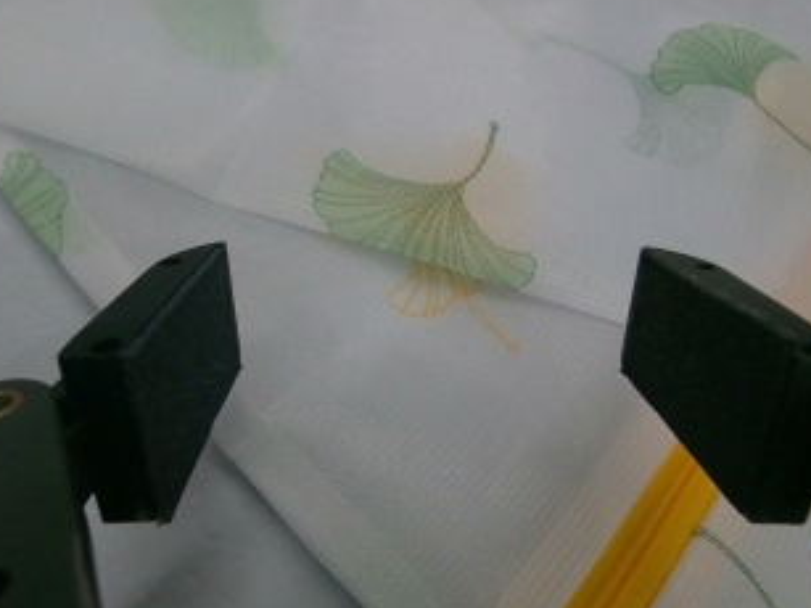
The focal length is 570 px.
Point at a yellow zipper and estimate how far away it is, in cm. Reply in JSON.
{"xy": [624, 580], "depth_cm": 10.5}
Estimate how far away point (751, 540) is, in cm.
11.3
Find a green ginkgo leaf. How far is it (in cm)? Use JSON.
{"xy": [400, 215], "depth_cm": 13.7}
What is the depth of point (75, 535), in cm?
5.0
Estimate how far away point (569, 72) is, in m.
0.169
